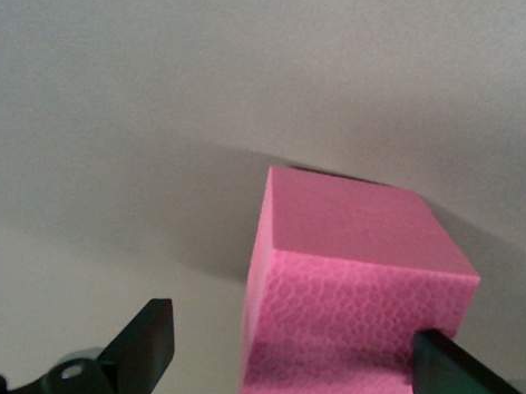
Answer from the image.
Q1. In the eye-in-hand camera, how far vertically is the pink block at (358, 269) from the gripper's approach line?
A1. up by 3.5 centimeters

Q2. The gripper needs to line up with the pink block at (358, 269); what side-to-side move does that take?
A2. right by 1.9 centimeters

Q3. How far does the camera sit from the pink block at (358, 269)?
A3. approximately 12.0 centimeters

